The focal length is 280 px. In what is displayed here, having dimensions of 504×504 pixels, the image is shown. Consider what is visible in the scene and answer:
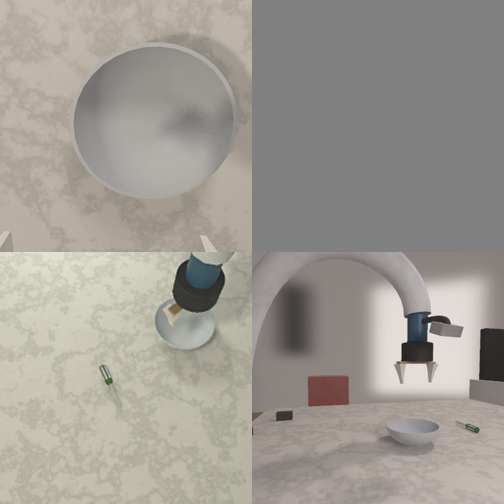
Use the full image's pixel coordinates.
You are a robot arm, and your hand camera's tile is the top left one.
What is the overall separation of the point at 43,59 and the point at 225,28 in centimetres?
15.9

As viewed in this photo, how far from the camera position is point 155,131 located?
26.2 cm

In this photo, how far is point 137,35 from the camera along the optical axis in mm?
236

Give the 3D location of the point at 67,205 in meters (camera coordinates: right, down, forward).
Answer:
(-0.062, 0.085, 0.296)

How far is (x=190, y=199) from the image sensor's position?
292mm

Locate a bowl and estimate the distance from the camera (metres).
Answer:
(153, 120), 0.258 metres

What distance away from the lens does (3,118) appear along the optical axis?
0.863ft

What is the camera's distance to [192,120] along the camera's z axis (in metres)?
0.254

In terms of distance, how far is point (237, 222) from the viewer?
30.1 centimetres

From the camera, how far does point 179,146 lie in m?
0.262

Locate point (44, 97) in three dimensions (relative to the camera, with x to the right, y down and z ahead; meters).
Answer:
(-0.076, -0.027, 0.256)

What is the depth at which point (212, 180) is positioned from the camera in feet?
0.931
